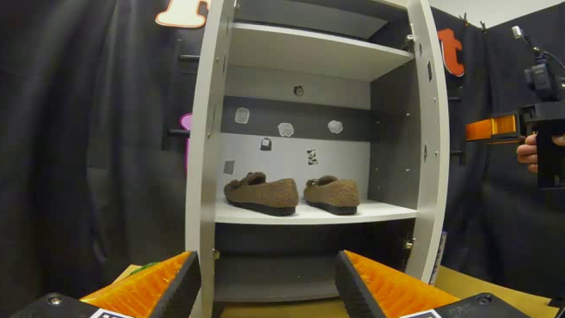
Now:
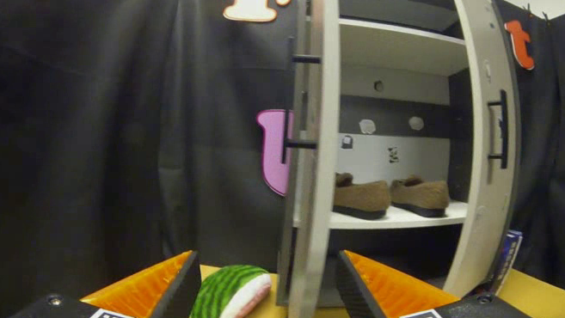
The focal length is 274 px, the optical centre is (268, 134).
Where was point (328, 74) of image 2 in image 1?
[200, 71]
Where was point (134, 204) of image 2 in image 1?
[63, 201]
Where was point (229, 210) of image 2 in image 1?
[154, 211]
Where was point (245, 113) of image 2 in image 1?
[170, 116]
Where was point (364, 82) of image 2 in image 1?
[283, 87]
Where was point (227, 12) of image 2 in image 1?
[159, 17]
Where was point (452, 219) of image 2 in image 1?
[366, 217]
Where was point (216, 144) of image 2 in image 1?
[141, 146]
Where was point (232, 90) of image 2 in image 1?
[159, 93]
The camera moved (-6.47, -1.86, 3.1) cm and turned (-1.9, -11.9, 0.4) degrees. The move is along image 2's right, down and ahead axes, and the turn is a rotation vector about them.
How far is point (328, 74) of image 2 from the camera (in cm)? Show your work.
In image 1: (200, 71)
Lens distortion: too large to triangulate
Depth by eye: about 23.2 cm
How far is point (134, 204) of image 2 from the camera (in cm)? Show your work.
In image 1: (63, 201)
Lens distortion: too large to triangulate
Depth by eye: about 61.3 cm
